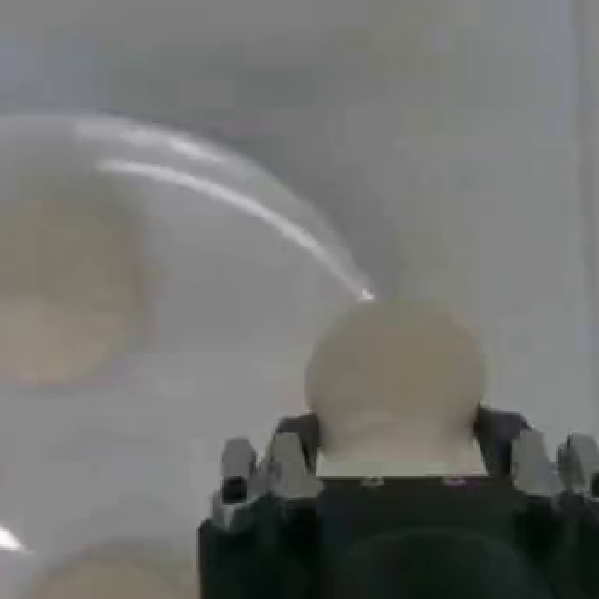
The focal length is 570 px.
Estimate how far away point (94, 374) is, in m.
0.267
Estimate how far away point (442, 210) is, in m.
0.339
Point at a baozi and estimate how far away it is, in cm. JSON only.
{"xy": [393, 372], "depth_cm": 19.0}
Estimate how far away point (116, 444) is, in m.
0.272
